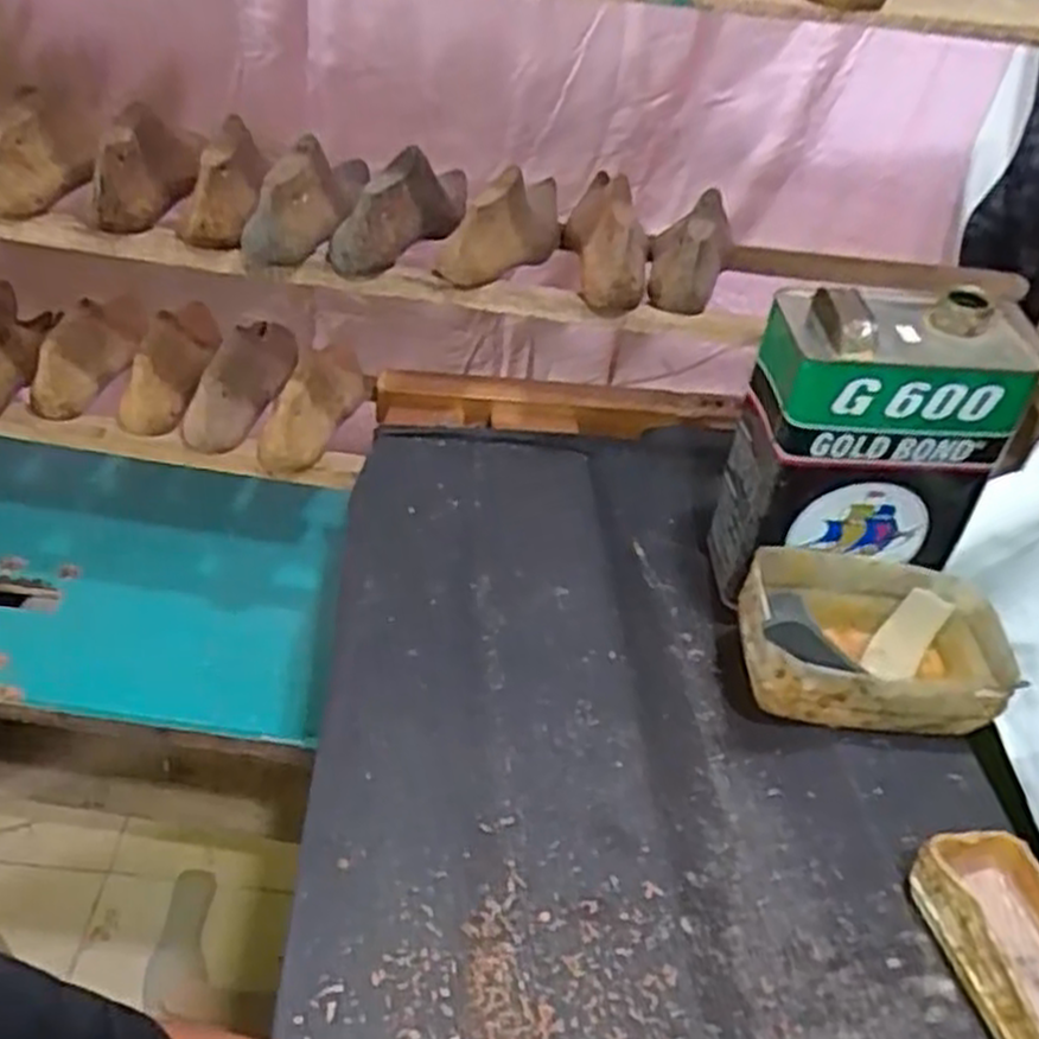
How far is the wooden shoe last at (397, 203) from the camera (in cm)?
81.0
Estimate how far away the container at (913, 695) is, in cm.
69.3
